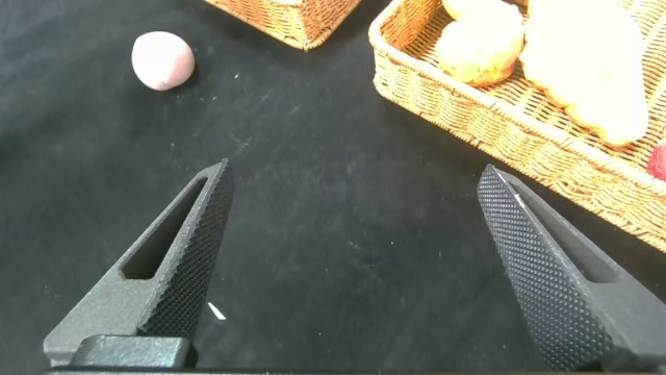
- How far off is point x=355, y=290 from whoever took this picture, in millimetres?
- 288mm
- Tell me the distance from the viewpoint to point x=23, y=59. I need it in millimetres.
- 486mm
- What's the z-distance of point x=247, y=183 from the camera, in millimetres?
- 341mm
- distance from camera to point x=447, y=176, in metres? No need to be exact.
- 0.31m
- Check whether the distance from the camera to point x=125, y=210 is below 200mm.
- no
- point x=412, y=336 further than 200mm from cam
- yes
